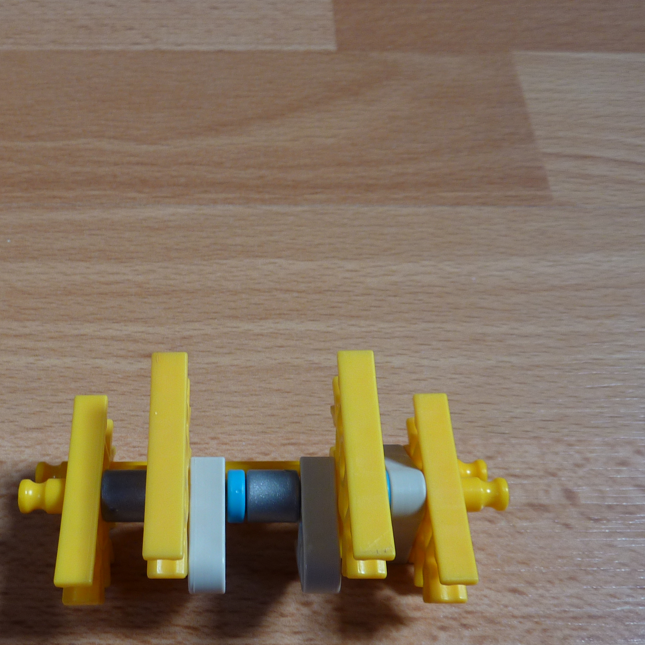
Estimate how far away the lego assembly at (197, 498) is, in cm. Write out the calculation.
Opposite edges: (18, 486), (508, 486)
Actual size ~ 8.6 cm
Size in pixels = 508 - 18 = 490 px
Focal length ~ 860 px
Depth = focal length * actual size / size in pixels = 860 * 8.6 / 490 = 15.1 cm
